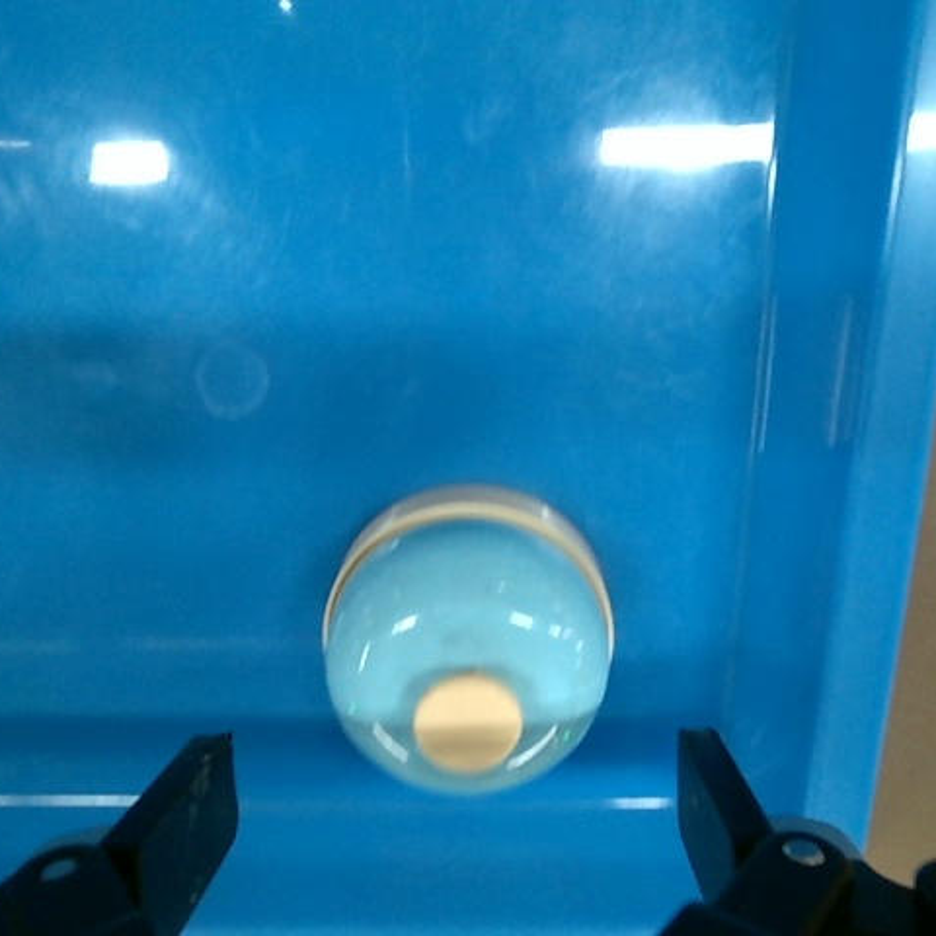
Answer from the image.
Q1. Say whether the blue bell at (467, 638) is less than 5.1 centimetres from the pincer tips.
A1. yes

